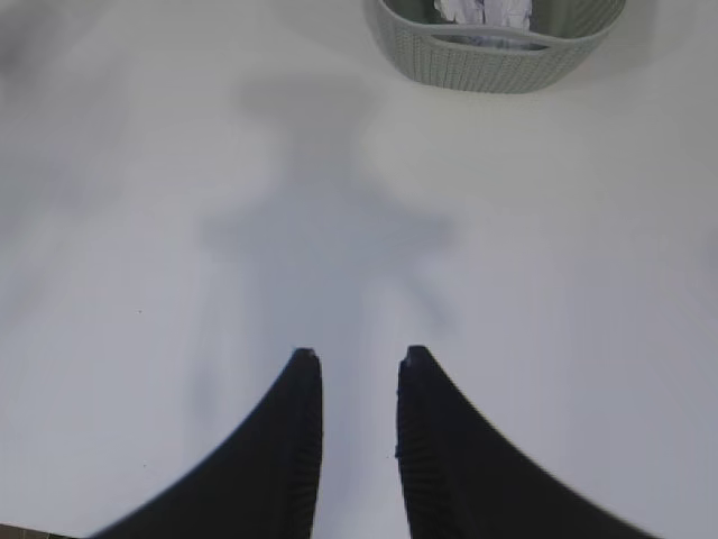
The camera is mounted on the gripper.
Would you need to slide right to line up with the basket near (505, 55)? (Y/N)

Y

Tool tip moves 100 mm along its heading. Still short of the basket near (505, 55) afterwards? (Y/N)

Y

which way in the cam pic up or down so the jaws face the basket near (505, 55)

up

